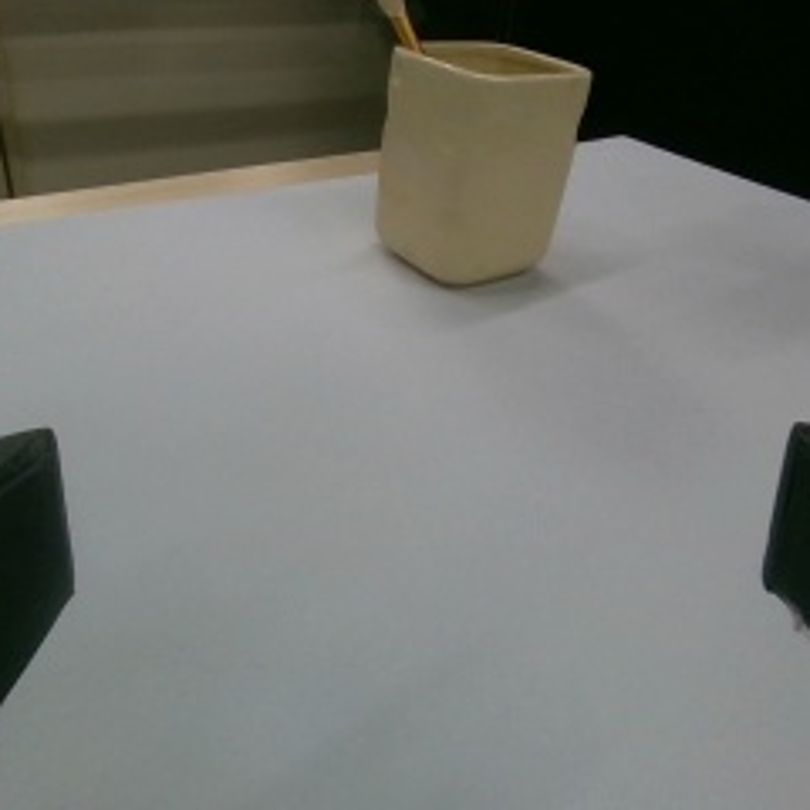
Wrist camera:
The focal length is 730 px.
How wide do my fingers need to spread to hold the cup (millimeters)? 98 millimetres.
